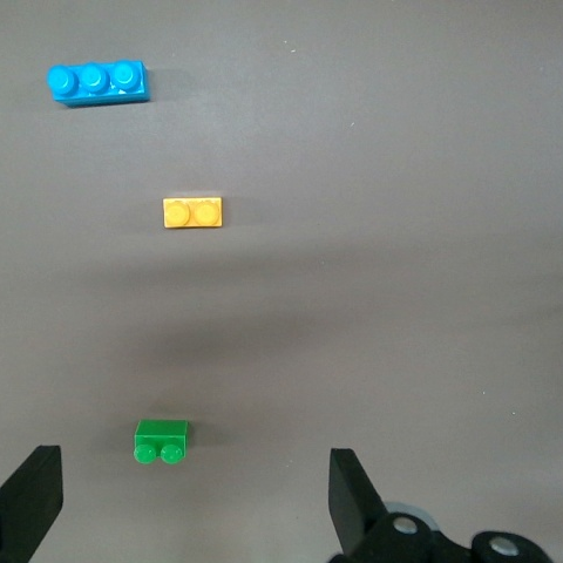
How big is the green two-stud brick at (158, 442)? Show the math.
Physical size ≈ 6.1 cm
Edges: (135, 442), (185, 442)
Apparent size = 185 - 135 = 50 px
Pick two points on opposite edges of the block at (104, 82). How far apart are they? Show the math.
Physical size ≈ 9.6 cm
Edges: (50, 86), (147, 80)
Apparent size = √((147 - 50)² + (86 - 80)²) = 97 px
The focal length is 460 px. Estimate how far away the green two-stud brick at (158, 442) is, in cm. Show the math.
Depth = focal length · physical size / apparent size = 460 · 6.1 / 50 = 56.1 cm
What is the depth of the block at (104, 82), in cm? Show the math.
Depth = focal length · physical size / apparent size = 460 · 9.6 / 97 = 45.5 cm
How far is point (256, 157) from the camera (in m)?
0.513
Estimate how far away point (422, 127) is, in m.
0.508
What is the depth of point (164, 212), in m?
0.490
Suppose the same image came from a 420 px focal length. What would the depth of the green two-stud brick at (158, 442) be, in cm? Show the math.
Depth = focal length · physical size / apparent size = 420 · 6.1 / 50 = 51.2 cm
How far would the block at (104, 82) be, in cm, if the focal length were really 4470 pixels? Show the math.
Depth = focal length · physical size / apparent size = 4470 · 9.6 / 97 = 442.4 cm
